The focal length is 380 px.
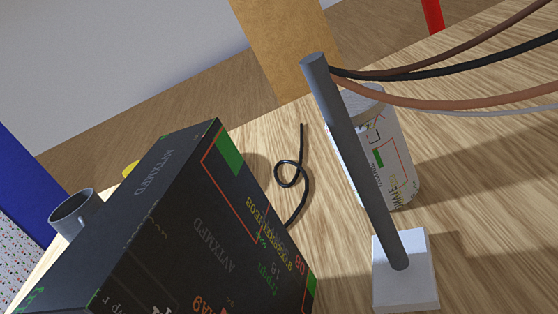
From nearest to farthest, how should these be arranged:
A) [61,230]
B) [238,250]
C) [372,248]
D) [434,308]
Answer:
[238,250]
[434,308]
[372,248]
[61,230]

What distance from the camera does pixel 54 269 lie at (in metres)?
0.212

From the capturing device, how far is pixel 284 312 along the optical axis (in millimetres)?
321

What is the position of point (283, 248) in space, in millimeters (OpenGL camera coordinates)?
(4, -84, -347)

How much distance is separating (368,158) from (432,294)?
140 millimetres

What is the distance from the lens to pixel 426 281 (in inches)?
12.76

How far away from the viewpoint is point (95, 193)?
2.215 feet

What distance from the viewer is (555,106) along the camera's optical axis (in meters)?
0.238

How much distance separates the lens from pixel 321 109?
266 mm

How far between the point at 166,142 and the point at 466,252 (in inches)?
11.23

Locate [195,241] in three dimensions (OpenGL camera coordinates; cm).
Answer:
(-5.4, -5.5, -24.2)

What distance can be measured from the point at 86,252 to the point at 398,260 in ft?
0.830

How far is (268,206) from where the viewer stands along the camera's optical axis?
339 mm

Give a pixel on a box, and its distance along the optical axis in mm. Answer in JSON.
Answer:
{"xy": [178, 250], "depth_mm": 226}

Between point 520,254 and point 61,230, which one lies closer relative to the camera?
point 520,254

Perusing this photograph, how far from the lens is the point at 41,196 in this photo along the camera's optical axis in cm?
213.9

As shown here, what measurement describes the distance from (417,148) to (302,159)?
0.180 metres
